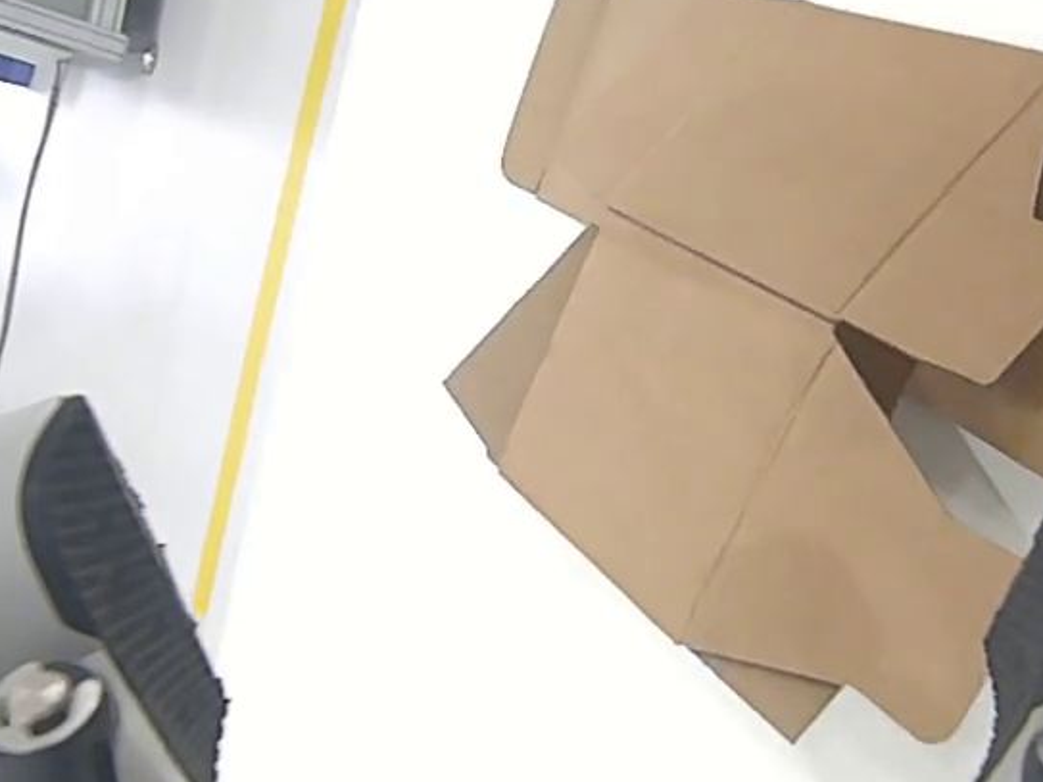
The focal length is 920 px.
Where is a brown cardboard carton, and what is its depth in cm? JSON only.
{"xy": [807, 198], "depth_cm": 20.5}
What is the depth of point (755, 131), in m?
0.224
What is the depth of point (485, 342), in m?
0.276
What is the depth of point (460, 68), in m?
0.370
